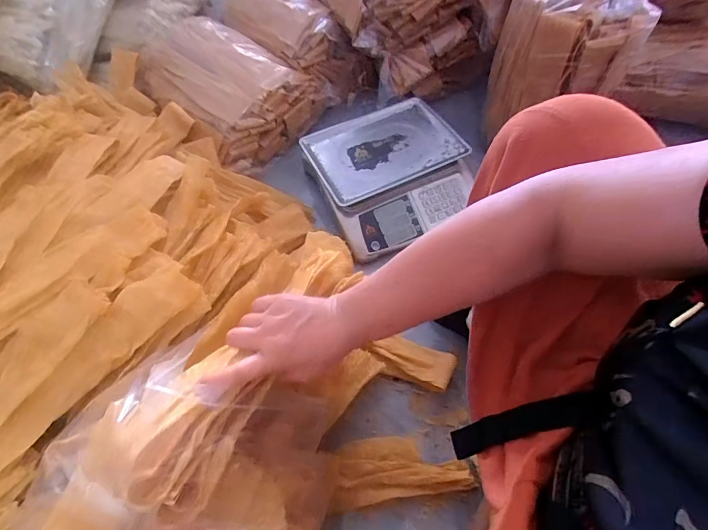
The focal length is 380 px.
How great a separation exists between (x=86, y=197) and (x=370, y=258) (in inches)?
21.13

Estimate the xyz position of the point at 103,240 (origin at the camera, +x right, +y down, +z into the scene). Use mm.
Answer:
(-398, -38, 609)

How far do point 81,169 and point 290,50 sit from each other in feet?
1.928

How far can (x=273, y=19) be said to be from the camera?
1.006 metres

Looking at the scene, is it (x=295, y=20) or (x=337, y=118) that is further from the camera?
(x=337, y=118)

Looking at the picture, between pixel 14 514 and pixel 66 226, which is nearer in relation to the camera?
pixel 14 514

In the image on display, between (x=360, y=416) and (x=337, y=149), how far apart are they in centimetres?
60.0

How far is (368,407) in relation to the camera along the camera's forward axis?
28.01 inches

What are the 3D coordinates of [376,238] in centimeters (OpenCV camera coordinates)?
(5.1, -5.9, 84.9)

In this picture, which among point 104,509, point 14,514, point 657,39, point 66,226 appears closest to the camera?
point 104,509

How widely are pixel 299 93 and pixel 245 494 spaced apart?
0.890m

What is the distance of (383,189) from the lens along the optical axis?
0.852 metres

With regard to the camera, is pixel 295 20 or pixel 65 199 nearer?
pixel 65 199

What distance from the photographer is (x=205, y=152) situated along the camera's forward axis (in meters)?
0.906

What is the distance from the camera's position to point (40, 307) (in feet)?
1.766

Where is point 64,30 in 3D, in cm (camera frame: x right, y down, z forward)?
(-79.6, -64.5, 105.5)

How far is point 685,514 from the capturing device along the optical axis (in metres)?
0.187

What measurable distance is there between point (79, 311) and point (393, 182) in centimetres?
62.6

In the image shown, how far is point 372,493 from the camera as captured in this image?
624mm

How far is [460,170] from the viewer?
2.913 feet

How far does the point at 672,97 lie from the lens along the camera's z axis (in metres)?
0.957

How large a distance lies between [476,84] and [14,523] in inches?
51.47

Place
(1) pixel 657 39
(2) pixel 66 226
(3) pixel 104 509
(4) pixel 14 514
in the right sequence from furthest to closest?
(1) pixel 657 39 > (2) pixel 66 226 > (4) pixel 14 514 > (3) pixel 104 509
